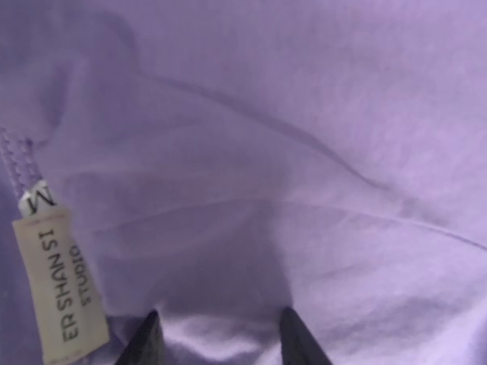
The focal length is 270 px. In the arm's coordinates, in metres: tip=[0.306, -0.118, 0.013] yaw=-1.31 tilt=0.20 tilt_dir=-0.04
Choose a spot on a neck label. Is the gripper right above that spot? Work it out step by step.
Neck label: pixel (60, 289)
Where the gripper would land: (218, 327)
Offset right in the picture ≈ -0.049 m
Offset up in the picture ≈ 0.019 m
Picture right, in the arm's axes = (cos(yaw), sin(yaw)) = (cos(-1.31), sin(-1.31)) = (0.258, -0.966)
Picture up, in the arm's axes = (-sin(yaw), cos(yaw)) = (0.966, 0.258)
Move = offset right × picture right + offset up × picture up = -0.049 × (0.258, -0.966) + 0.019 × (0.966, 0.258) = (0.006, 0.052) m
New position = tip + move = (0.306, -0.118) + (0.006, 0.052) = (0.312, -0.066) m
Distance to move = √(0.006² + 0.052²) = 0.052 m
Lined up (within 0.02 m)? 0.052 ≥ 0.02, so no
